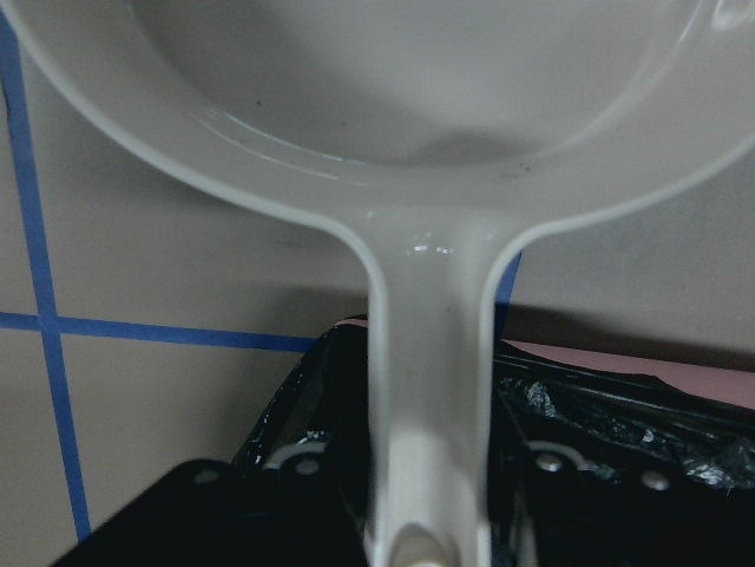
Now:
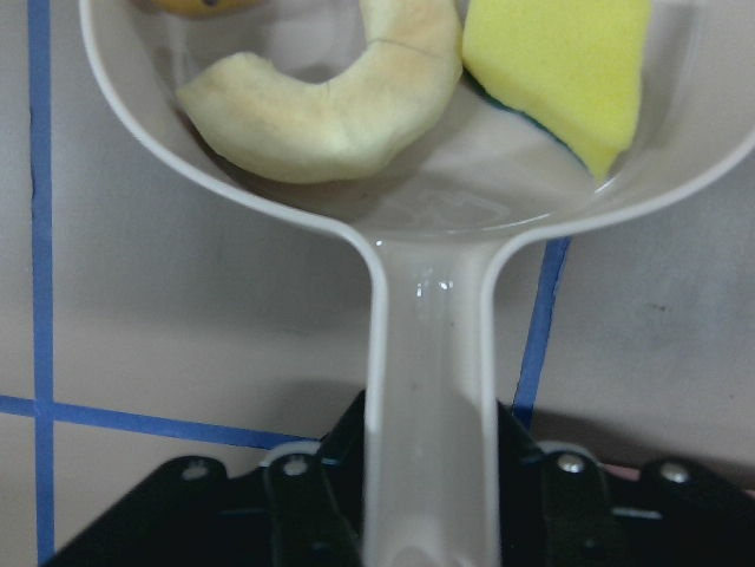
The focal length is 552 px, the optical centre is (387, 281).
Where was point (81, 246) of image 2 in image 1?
[66, 166]
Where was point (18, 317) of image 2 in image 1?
[10, 238]
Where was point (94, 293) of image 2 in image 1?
[85, 213]
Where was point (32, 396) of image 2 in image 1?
[35, 312]
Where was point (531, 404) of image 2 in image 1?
[507, 300]
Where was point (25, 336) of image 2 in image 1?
[20, 256]
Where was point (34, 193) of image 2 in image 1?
[8, 112]
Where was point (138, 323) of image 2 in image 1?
[133, 240]
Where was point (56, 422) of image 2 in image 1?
[62, 334]
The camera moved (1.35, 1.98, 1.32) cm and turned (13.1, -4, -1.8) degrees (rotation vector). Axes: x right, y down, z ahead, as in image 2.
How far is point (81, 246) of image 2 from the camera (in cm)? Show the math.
Match in image 1: (66, 166)
Lens distortion: small
With the camera's turn undone = (66, 166) rotated by (-13.1, 4, 1.8) degrees = (124, 287)
Parallax in x = 124 - 81 = 43 px
Pixels from centre = 124 - 387 = -263 px
Depth = (focal length * move right - pixels from centre * move ahead) / parallax = (552 * 1.35 - (-263) * 1.32) / 43 = (745.2 - (-347.16)) / 43 = 1092.36 / 43 = 25.4 cm
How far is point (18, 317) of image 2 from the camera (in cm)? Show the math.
Match in image 1: (10, 238)
Lens distortion: small
With the camera's turn undone = (10, 238) rotated by (-13.1, 4, 1.8) degrees = (62, 353)
Parallax in x = 62 - 18 = 44 px
Pixels from centre = 62 - 387 = -325 px
Depth = (focal length * move right - pixels from centre * move ahead) / parallax = (552 * 1.35 - (-325) * 1.32) / 44 = (745.2 - (-429)) / 44 = 1174.2 / 44 = 26.7 cm
